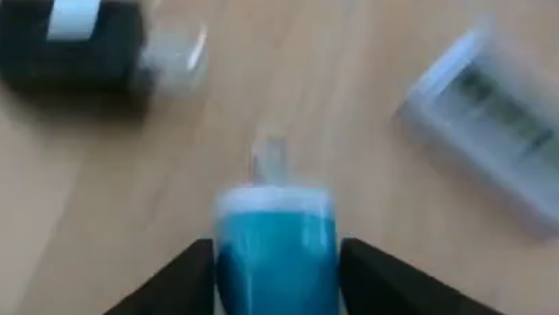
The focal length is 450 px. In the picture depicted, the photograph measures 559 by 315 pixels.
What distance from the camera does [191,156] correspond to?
12.6cm

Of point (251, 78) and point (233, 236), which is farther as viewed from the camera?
point (251, 78)

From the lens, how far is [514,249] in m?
0.133

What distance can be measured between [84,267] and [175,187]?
3.2 centimetres

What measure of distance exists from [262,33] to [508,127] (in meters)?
0.078

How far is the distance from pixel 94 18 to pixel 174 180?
0.153ft

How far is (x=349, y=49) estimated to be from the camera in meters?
0.146

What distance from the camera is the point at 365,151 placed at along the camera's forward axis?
0.445 ft

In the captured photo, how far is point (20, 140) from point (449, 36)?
5.40 inches

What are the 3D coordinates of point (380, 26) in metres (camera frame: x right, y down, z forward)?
(0.032, -0.042, 0.151)

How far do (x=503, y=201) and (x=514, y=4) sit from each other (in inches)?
2.78

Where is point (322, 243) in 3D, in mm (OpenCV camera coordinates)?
(9, 19, 101)

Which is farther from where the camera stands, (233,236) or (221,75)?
(221,75)

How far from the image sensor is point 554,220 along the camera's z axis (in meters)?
0.133

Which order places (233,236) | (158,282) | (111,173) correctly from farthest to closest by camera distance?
(111,173), (233,236), (158,282)

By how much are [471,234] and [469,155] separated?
0.023m

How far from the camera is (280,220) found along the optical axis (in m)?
0.099

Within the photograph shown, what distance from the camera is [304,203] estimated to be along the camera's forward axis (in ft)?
0.335

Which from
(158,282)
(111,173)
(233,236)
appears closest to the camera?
(158,282)

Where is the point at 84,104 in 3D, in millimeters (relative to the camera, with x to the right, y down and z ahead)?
(-57, -15, 125)

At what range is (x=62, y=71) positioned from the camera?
0.347 ft

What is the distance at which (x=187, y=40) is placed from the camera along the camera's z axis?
0.137 metres

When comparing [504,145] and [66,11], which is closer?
[66,11]
